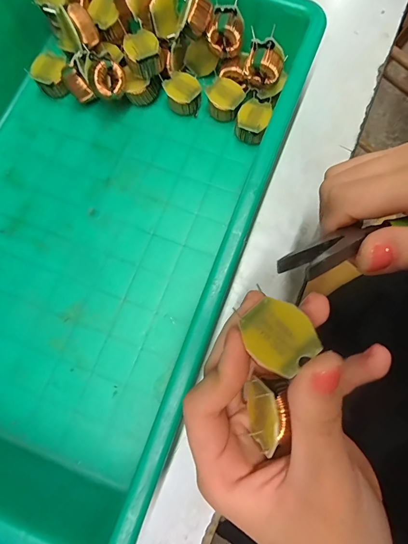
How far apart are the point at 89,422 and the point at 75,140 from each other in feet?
0.728

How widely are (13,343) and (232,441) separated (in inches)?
7.01

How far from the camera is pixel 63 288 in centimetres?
23.4

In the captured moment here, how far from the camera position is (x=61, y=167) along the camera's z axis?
25.5 cm

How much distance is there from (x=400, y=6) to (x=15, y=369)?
46.4 cm

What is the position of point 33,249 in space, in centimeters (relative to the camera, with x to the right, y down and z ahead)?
(-13.3, -1.8, 24.1)

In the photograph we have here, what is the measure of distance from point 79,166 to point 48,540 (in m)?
0.243

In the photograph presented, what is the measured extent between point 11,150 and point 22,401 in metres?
0.199

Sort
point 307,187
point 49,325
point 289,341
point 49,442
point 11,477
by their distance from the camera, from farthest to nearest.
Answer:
point 307,187 > point 49,325 > point 49,442 > point 11,477 > point 289,341

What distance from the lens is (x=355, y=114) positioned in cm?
26.9

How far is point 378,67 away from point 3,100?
332mm

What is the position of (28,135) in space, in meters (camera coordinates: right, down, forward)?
(-0.149, -0.115, 0.261)

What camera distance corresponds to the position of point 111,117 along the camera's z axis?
264 mm

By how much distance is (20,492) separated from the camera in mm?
167

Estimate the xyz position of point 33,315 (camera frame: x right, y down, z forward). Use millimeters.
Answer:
(-128, 32, 231)

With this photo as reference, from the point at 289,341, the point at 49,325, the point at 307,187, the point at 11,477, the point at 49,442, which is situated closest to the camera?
the point at 289,341

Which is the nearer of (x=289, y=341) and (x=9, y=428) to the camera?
(x=289, y=341)

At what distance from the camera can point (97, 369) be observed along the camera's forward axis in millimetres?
220

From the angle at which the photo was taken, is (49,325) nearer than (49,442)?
No

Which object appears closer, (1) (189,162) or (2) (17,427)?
(2) (17,427)

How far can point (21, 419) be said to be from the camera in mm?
211

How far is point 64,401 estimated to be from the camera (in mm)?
215

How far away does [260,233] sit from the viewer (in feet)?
0.799
